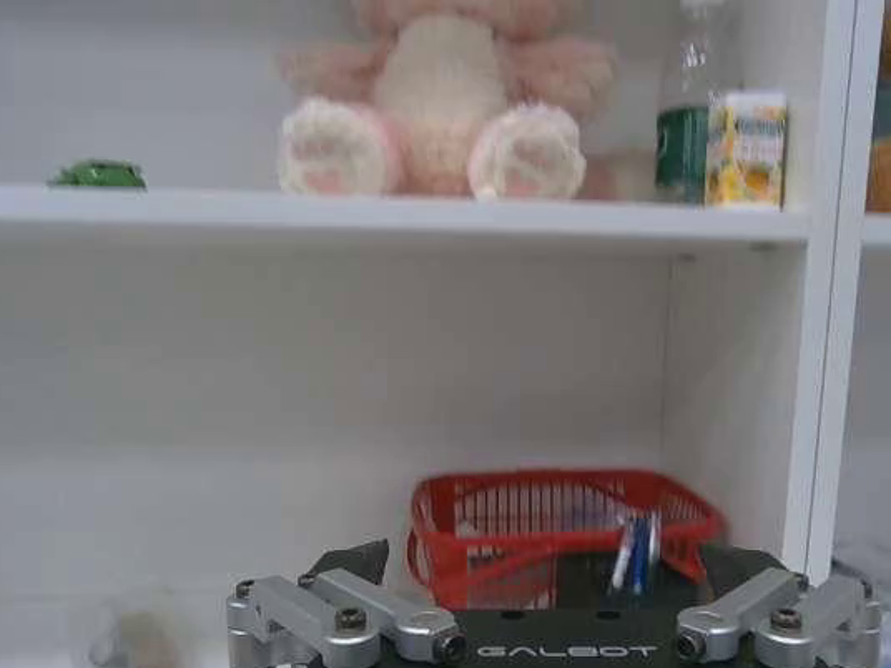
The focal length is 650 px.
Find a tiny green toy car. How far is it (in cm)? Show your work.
Location: (98, 173)
Edges: (59, 173), (142, 175)
Size in the image = sqrt((142 - 59)**2 + (175 - 173)**2) = 83 px
Real size ~ 4.8 cm
Depth = focal length * real size / size in the image = 650 * 4.8 / 83 = 37.6 cm
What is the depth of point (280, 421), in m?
0.622
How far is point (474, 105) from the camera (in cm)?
46.1
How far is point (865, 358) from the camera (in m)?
0.693
